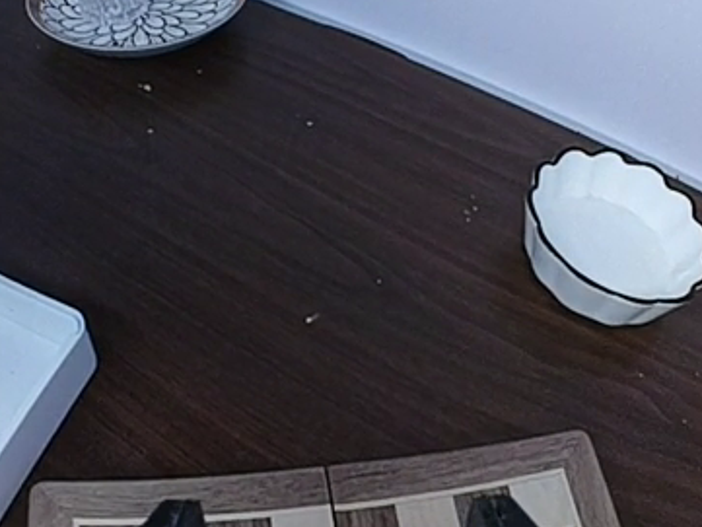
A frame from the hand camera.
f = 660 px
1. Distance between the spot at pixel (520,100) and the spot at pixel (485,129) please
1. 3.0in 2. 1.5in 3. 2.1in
1
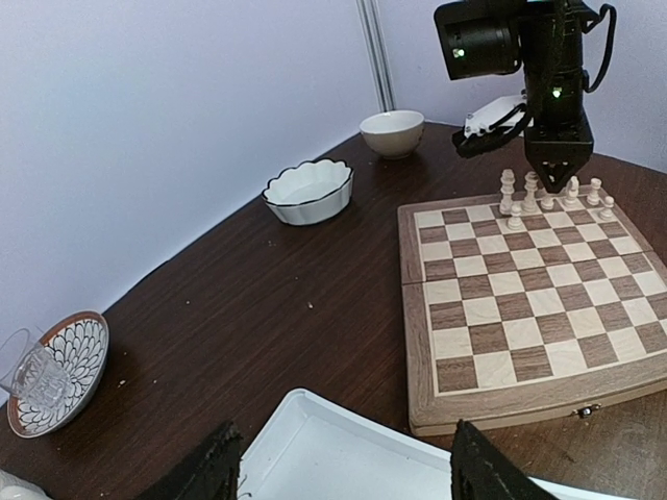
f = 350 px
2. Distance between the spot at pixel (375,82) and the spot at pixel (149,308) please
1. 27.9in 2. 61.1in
1
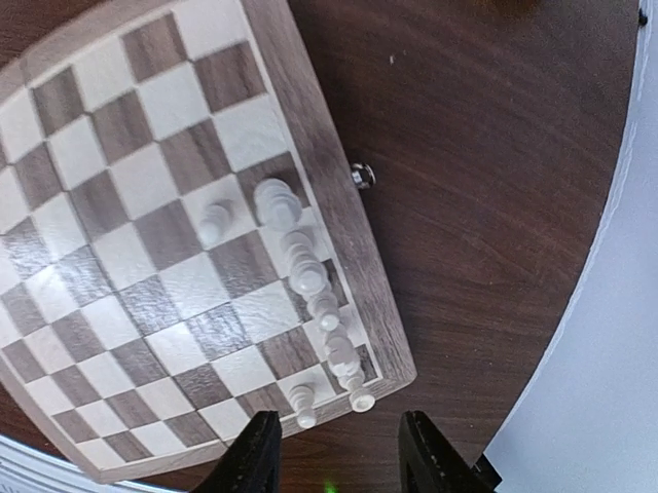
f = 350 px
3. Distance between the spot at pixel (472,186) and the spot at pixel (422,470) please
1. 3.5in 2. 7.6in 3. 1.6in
2
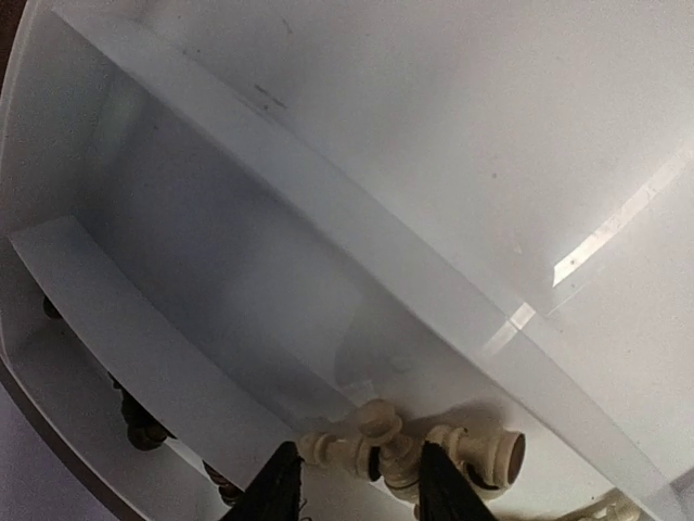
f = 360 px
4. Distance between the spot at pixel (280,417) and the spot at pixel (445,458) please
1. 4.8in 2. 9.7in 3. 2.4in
3
